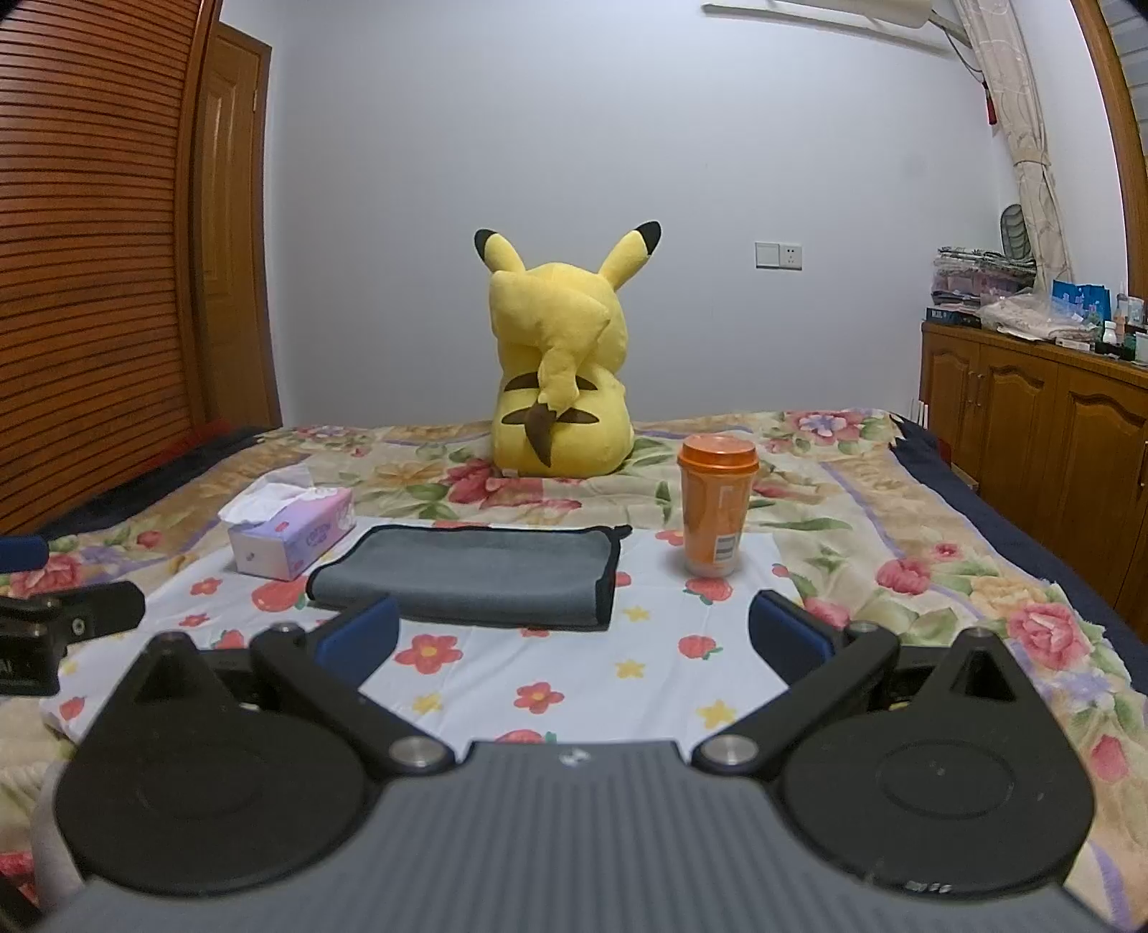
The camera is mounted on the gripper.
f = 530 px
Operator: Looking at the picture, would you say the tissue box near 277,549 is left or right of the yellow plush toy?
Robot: left
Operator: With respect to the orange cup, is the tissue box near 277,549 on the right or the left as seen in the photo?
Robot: left
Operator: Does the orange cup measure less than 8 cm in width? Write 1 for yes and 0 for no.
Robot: 1
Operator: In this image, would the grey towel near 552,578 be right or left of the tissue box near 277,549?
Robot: right
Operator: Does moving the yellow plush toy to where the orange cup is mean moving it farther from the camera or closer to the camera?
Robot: closer
